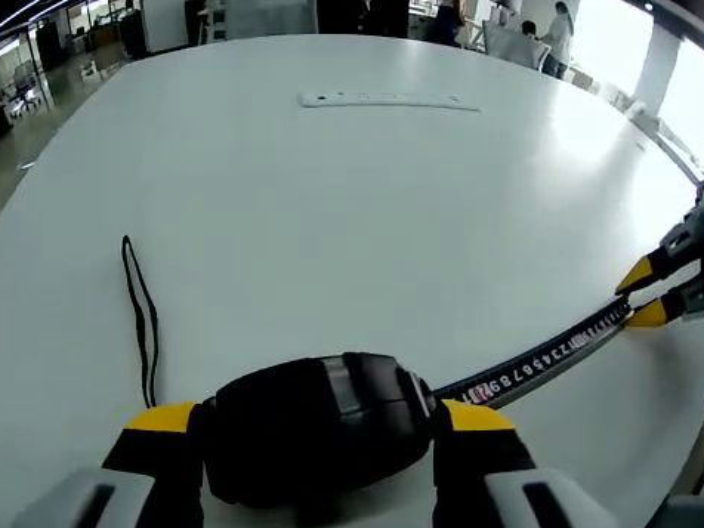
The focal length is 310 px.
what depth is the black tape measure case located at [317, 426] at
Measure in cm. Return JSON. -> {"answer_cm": 7.6}
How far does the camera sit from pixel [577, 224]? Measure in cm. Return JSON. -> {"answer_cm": 29.0}
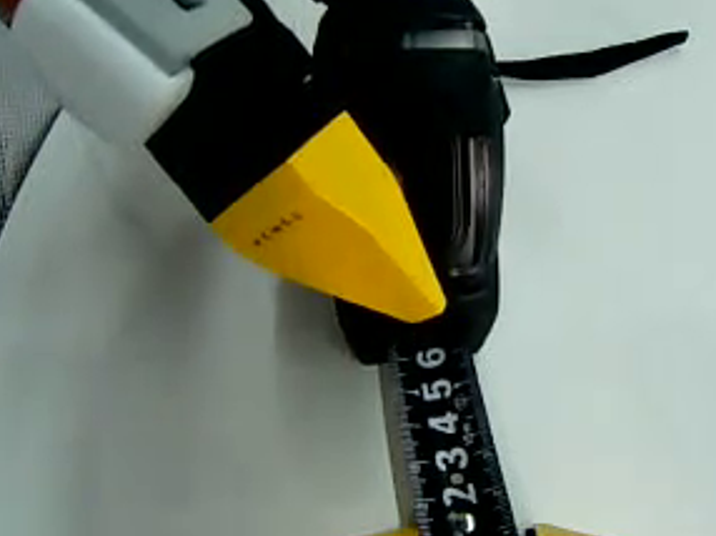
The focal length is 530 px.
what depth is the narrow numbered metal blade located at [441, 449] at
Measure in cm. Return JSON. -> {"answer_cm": 12.7}
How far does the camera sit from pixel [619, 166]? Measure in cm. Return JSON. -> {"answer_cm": 19.1}
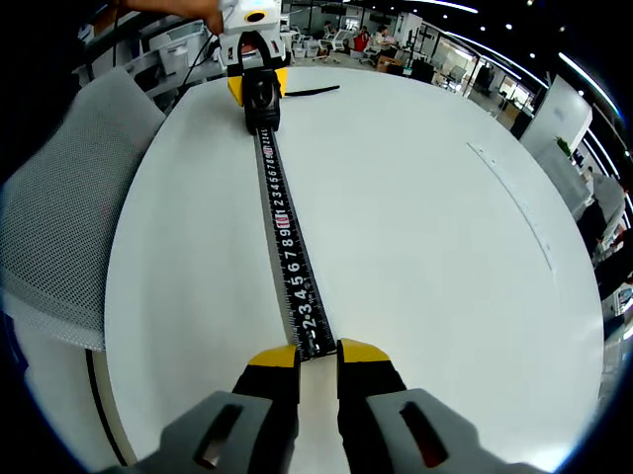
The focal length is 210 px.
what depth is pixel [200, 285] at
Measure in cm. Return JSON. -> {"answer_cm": 14.1}
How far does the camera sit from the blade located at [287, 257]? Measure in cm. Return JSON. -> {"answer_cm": 14.8}
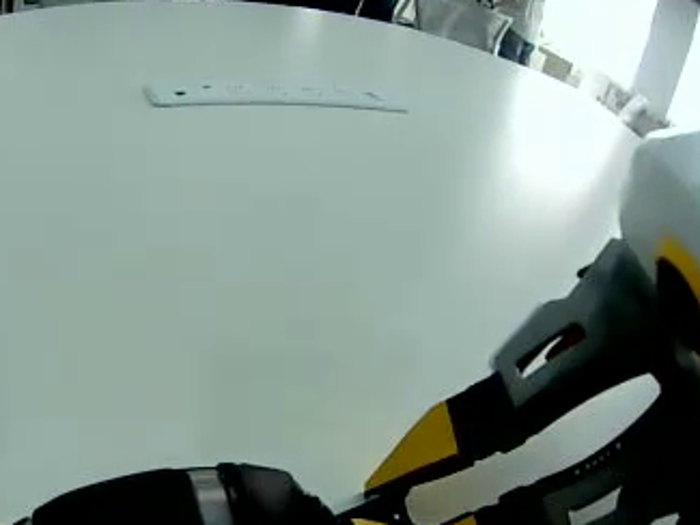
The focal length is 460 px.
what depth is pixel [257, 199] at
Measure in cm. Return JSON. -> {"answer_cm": 30.0}
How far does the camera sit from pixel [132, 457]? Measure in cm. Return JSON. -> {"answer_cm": 14.8}
